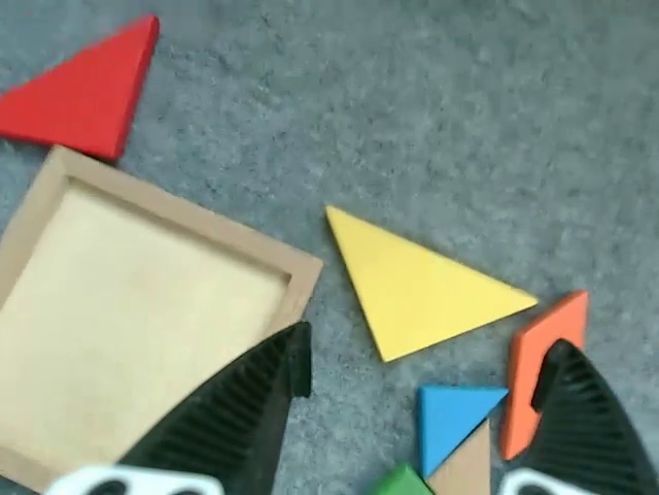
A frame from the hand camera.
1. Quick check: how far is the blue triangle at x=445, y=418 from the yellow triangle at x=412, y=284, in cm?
The real-world distance between the blue triangle at x=445, y=418 and the yellow triangle at x=412, y=284 is approximately 5.3 cm.
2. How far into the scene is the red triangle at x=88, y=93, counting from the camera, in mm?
The distance between the lens and the red triangle at x=88, y=93 is 194 mm.
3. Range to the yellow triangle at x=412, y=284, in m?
Along the camera's viewing axis, the yellow triangle at x=412, y=284 is 0.189 m out.
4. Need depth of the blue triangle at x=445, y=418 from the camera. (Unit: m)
Seen from the camera, the blue triangle at x=445, y=418 lies at a depth of 0.178 m.
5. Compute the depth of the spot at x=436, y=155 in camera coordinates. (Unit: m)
Relative to the camera, the spot at x=436, y=155 sits at a depth of 0.207 m.
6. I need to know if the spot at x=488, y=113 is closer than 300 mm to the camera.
Yes.
